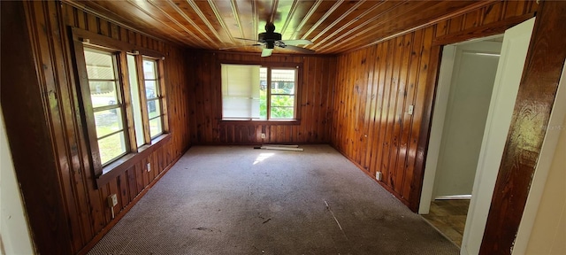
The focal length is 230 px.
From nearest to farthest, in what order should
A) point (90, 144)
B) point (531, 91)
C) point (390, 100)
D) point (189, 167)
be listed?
point (531, 91) → point (90, 144) → point (390, 100) → point (189, 167)

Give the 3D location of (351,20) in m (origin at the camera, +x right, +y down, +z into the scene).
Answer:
(0.69, -1.08, 2.32)

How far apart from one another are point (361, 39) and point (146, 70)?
10.1 feet

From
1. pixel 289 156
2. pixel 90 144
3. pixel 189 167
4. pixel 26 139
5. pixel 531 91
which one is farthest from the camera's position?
pixel 289 156

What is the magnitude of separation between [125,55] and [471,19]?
11.2ft

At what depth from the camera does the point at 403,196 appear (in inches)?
113

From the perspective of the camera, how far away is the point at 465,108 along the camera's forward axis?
2705 millimetres

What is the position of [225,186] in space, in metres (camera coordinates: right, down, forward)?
(-0.81, 0.83, 3.22)

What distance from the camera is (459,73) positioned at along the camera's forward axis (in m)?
2.53

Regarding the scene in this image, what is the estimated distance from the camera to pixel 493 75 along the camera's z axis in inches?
103

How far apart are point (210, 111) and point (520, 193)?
5.01 meters

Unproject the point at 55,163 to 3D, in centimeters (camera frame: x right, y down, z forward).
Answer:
(-167, 26, 168)

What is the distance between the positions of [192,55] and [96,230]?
364cm

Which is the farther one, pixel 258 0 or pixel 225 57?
pixel 225 57

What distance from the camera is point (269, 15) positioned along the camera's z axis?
220 centimetres

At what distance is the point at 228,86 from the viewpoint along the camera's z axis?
5.09 m

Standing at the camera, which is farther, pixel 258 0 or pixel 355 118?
pixel 355 118

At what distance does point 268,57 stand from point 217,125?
1893 millimetres

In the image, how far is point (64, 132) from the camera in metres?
1.77

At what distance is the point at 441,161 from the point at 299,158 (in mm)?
2323

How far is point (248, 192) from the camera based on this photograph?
120 inches

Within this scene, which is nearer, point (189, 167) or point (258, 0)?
point (258, 0)

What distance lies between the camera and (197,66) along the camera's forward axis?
4875 millimetres
